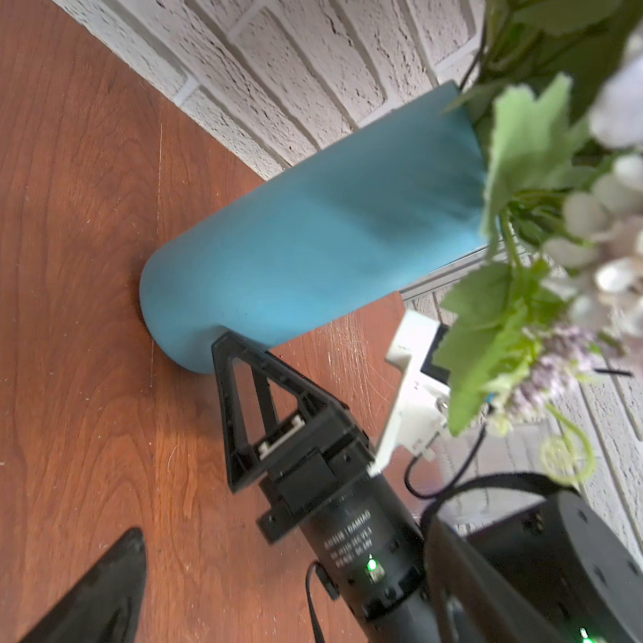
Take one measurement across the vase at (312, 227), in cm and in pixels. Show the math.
Actual span ≈ 8.1 cm
Opposite edges: (283, 172), (355, 309)
Span in the image = √((355 − 283)² + (309 − 172)²) = 155 px
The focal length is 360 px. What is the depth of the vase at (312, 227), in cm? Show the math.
Distance from the camera = focal length × actual span / span in the image = 360 × 8.1 / 155 = 18.8 cm
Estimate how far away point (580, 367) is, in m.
0.11
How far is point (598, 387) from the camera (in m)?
0.59
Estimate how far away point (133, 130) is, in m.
0.30
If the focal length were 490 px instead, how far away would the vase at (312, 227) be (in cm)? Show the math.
Distance from the camera = focal length × actual span / span in the image = 490 × 8.1 / 155 = 25.6 cm
